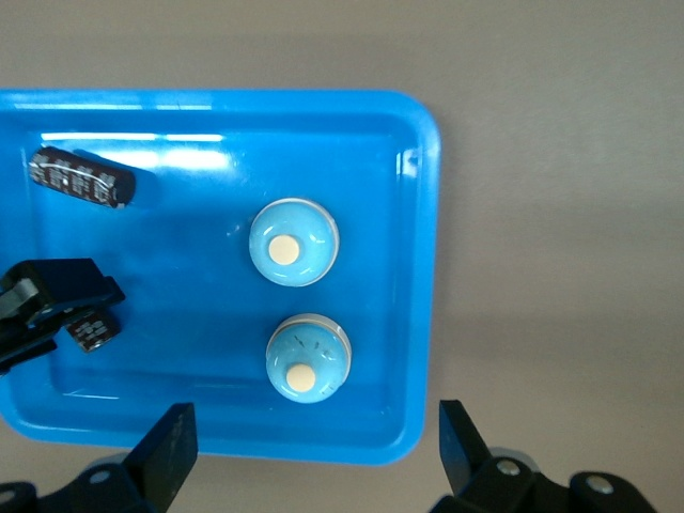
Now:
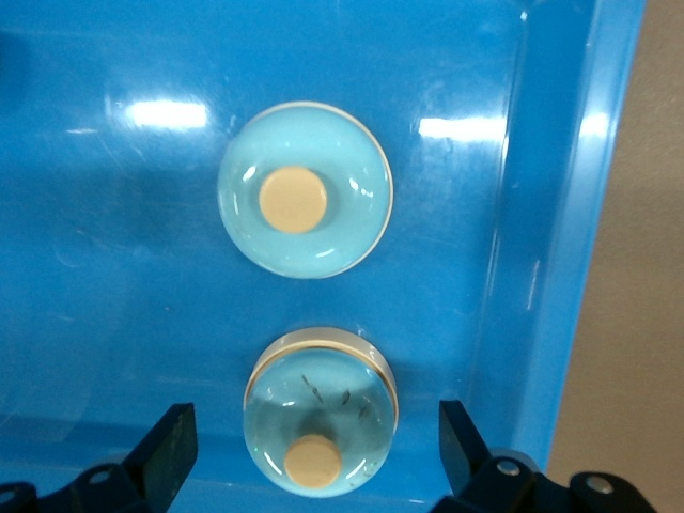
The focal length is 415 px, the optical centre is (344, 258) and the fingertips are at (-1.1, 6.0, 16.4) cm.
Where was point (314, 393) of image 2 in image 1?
[300, 344]
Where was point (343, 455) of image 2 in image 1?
[317, 375]
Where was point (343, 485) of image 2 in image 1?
[319, 393]
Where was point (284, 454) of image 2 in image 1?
[286, 374]
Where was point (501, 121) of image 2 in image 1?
[391, 197]
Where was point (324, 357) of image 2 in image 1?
[305, 327]
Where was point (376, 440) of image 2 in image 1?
[334, 367]
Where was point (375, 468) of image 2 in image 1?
[336, 384]
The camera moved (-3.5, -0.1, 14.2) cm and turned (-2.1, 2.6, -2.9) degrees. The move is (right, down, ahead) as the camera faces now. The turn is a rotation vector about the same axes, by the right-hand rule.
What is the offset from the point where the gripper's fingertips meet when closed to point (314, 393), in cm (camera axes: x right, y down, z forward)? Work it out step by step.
Match in image 1: (300, 344)
Lens distortion: small
Without the rotation = (300, 344) rotated by (2.1, -2.6, 2.9) degrees = (277, 326)
Parallax in y = 326 - 393 = -67 px
Pixels from centre = 326 - 258 = 68 px
Depth = (focal length · move down - pixels from centre · move ahead) / parallax = (415 · (-0.1) - 68 · 14.2) / (-67) = (-41.5 - 965.6) / (-67) = -1007.1 / (-67) = 15.0 cm
Right of the camera = (x - centre x) · depth / focal length = (314 - 344) · 15.0 / 415 = -1.1 cm
Down from the camera = (y - centre y) · depth / focal length = (393 - 258) · 15.0 / 415 = 4.9 cm
From the fingertips = (right, down, depth) - fingertips = (-1.1, 4.9, 15.0) - (-1.1, 6.0, 16.4) = (0.0, -1.1, -1.4) cm
Between the fingers? maybe
